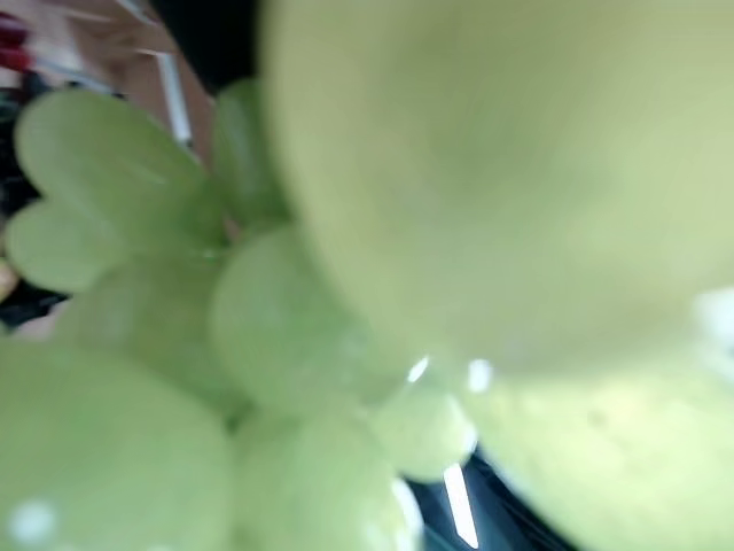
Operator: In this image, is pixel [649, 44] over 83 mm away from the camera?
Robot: No.
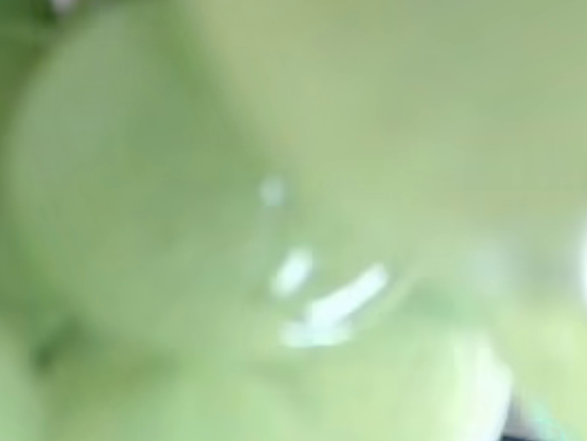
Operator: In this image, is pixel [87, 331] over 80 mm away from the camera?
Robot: No.
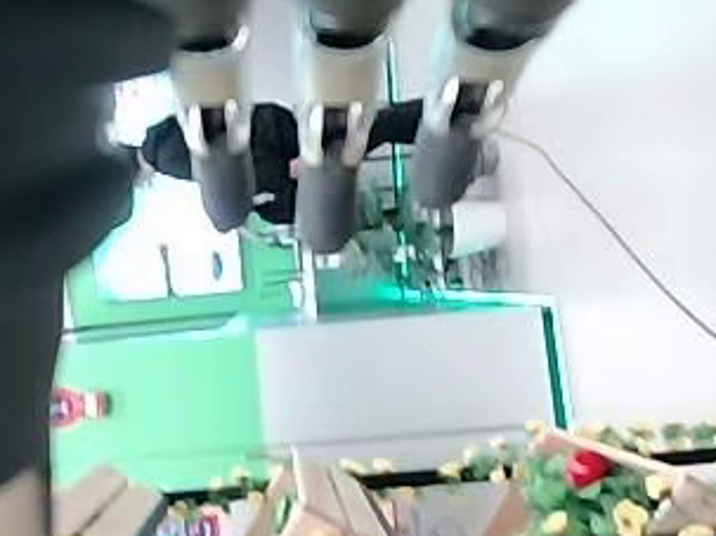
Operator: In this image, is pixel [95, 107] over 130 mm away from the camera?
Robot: No.
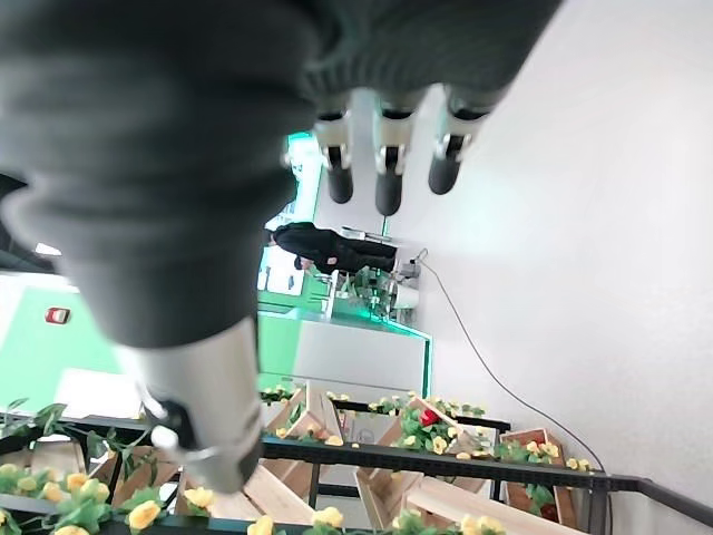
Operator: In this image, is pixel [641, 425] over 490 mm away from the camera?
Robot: Yes.
